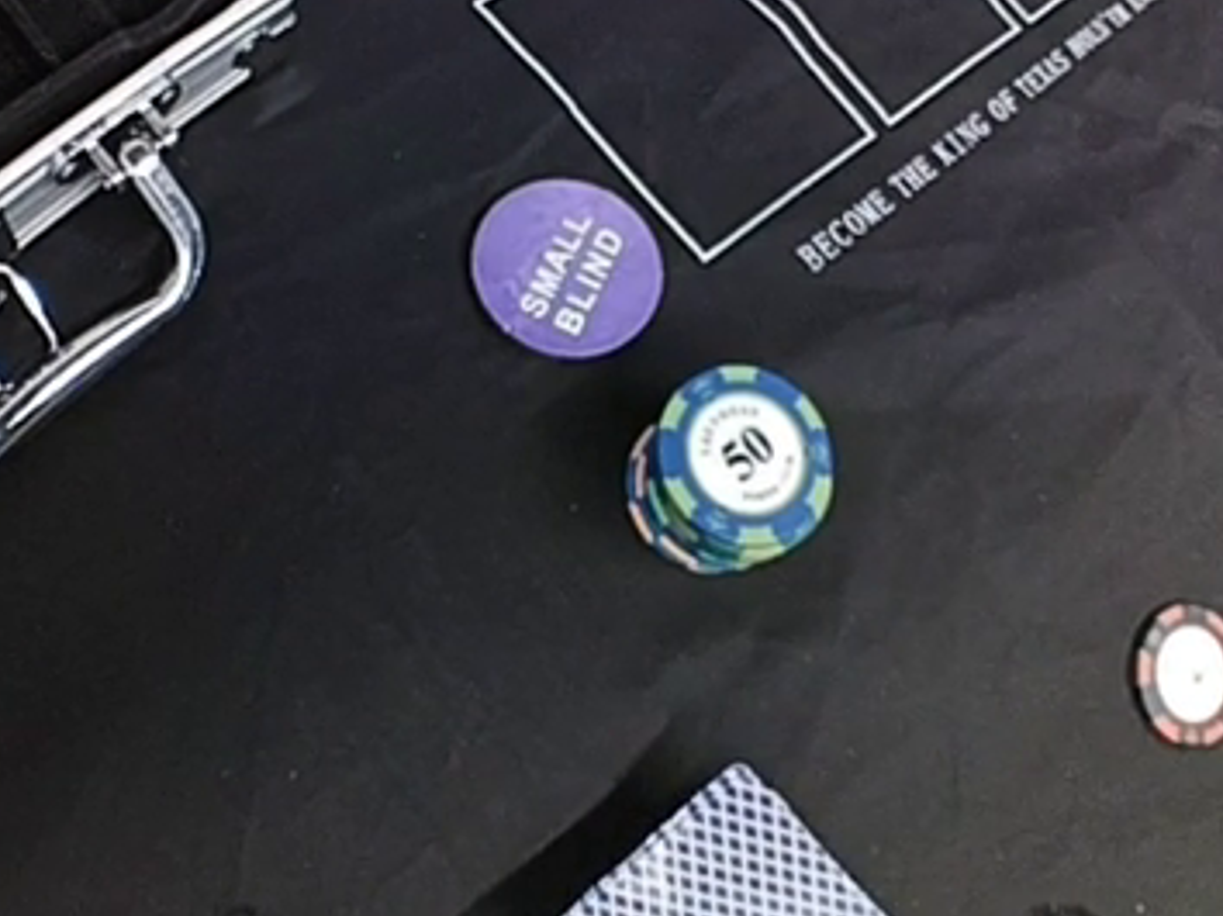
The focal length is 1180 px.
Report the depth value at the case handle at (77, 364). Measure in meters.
Approximately 0.238 meters.

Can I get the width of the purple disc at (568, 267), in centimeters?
Something like 4.7 centimeters.

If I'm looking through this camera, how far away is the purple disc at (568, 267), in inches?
11.2 inches from the camera.

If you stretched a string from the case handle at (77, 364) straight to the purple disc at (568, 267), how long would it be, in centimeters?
approx 11.8 centimeters

